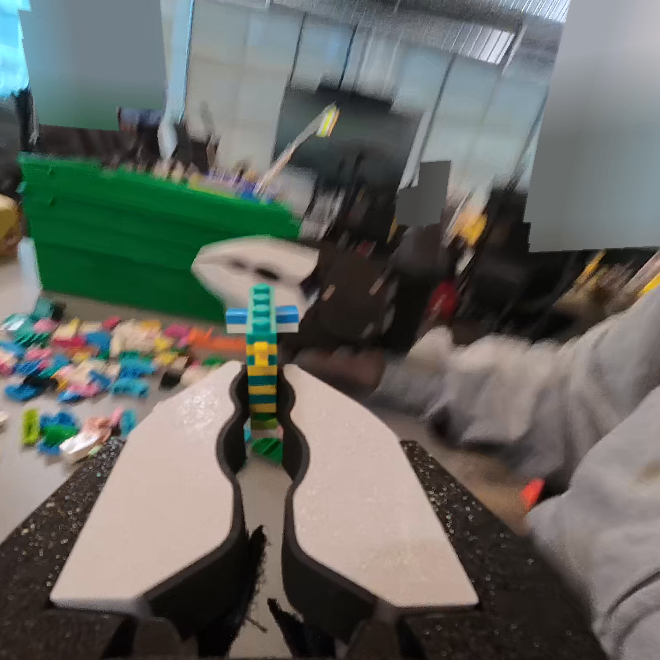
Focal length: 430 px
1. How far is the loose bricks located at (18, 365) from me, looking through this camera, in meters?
Approximately 0.282 meters.
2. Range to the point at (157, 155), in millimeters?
Approximately 3194 millimeters.
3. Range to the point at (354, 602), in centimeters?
Approximately 6.1 centimeters.
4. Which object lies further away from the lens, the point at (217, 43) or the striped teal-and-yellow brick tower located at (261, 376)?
The point at (217, 43).
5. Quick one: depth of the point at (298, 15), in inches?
Approximately 205.0 inches.
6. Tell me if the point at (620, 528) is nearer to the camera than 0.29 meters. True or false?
True.
